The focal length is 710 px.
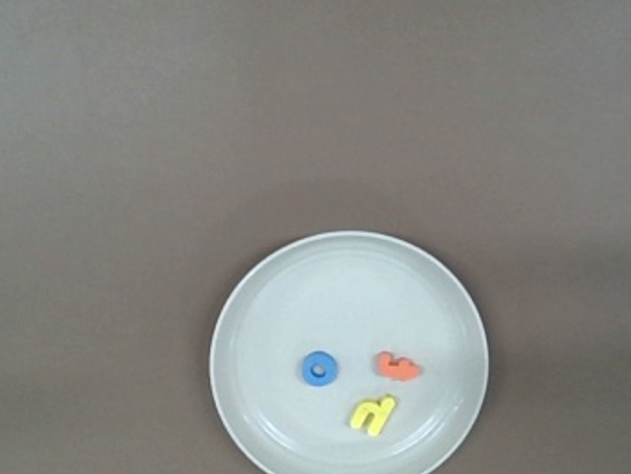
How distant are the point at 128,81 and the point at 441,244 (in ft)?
0.806

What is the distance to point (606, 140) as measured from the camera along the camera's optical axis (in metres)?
0.492

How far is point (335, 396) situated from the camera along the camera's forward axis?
52.4cm

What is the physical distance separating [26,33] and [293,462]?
35.6 centimetres

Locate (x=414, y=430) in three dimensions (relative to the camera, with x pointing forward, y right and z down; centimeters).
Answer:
(52.2, 7.4, 14.5)

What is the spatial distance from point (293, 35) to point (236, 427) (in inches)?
10.94

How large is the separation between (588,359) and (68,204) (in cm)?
39.5

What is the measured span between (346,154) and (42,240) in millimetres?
226

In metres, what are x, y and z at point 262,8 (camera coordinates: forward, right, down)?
(0.485, -0.035, -0.154)

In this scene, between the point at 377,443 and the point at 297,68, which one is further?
the point at 377,443

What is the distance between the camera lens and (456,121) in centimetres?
49.3

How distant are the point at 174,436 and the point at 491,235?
28.0 cm

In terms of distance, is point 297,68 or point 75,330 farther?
point 75,330

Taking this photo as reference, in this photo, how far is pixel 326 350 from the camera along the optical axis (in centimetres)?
51.9

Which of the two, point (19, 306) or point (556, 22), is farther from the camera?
point (19, 306)

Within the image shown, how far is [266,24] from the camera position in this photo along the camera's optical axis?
0.487 meters

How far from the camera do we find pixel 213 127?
0.498 m

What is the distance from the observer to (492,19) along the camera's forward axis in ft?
1.583

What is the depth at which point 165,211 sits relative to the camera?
50.9 centimetres

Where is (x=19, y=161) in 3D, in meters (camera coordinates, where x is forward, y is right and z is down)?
(0.506, -0.208, -0.052)

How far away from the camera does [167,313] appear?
520mm
